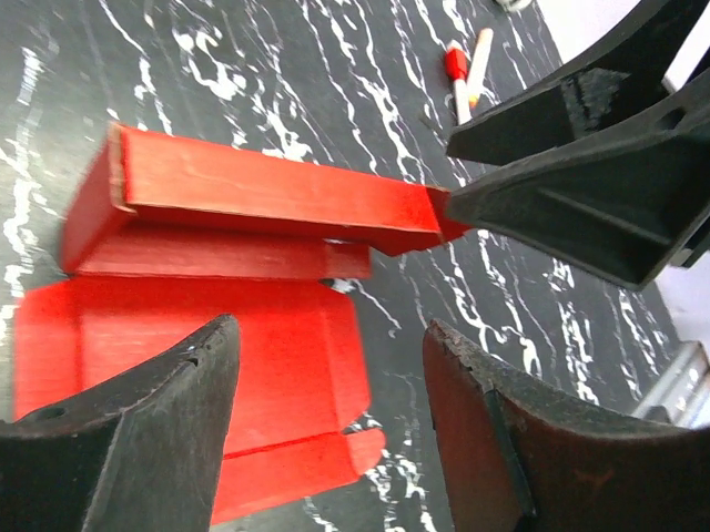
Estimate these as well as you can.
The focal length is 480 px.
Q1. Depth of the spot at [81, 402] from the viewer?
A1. 0.080 metres

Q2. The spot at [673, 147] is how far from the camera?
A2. 0.159 metres

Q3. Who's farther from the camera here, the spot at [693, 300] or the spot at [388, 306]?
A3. the spot at [693, 300]

